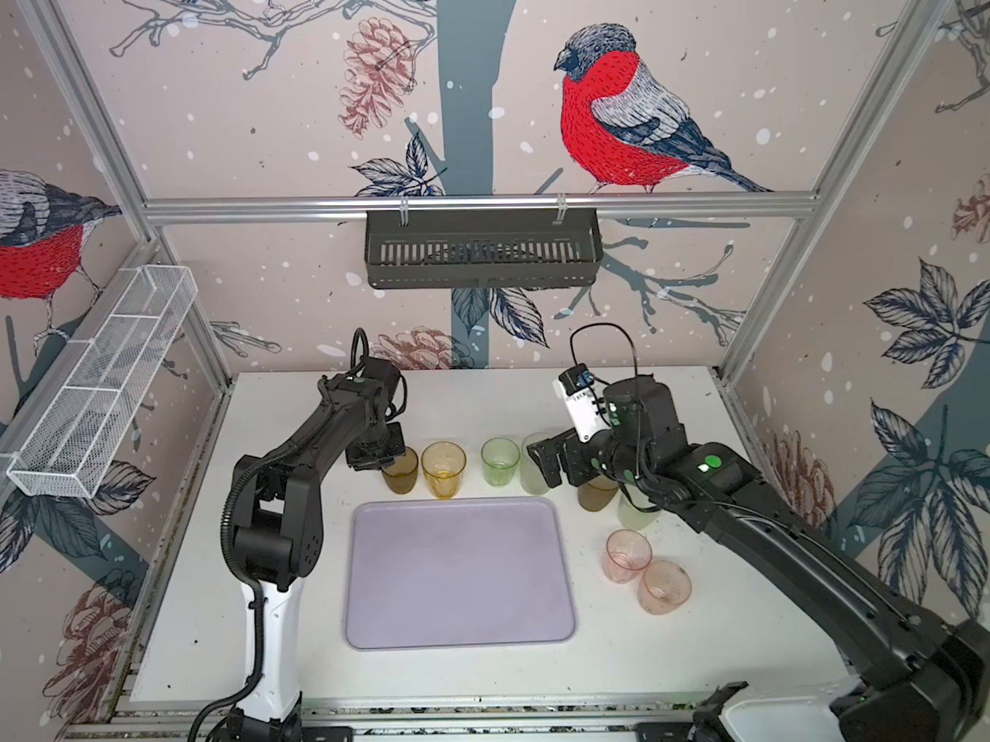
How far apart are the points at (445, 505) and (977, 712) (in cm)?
72.2
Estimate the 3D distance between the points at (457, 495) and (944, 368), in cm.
74.4
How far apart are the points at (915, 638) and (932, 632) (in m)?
0.015
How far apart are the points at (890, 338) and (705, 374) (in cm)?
45.1
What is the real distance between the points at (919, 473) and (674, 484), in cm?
49.0
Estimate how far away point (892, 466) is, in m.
0.793
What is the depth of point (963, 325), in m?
0.676
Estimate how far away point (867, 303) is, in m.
0.834
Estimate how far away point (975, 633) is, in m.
0.412
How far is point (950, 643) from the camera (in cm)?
41.4
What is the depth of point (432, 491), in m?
0.996
